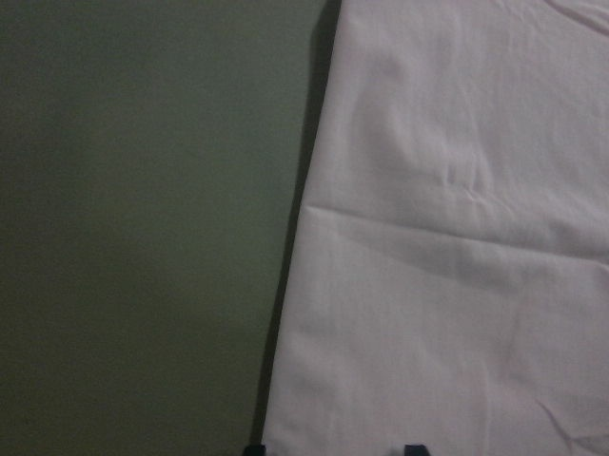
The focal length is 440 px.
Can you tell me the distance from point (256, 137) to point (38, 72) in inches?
3.17

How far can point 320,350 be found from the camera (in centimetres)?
16.4

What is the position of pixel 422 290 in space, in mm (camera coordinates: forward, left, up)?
(176, -47, -24)

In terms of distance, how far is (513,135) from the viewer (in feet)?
0.63

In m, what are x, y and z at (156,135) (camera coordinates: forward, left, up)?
(0.163, 0.055, 0.035)

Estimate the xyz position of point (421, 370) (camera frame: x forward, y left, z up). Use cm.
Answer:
(17.1, -4.5, -5.4)

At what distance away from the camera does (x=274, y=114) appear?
0.17 meters

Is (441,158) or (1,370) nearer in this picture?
(1,370)

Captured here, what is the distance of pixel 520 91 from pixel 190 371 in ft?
0.59

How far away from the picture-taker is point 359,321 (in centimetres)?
16.9

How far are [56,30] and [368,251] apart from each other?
14.2 cm

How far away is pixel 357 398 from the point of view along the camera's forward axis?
0.541 ft

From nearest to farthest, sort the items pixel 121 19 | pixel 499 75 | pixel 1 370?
pixel 1 370 → pixel 121 19 → pixel 499 75

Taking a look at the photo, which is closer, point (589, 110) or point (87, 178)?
point (87, 178)

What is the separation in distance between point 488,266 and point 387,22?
111 mm

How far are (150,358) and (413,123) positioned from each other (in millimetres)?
136

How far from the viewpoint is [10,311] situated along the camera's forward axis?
5.77 inches

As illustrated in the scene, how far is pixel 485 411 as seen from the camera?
0.570ft

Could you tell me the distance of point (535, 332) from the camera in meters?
0.18

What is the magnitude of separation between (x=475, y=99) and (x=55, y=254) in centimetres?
17.6

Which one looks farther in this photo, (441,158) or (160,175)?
(441,158)

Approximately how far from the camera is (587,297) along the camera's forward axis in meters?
0.19

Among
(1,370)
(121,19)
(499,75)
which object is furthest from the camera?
(499,75)
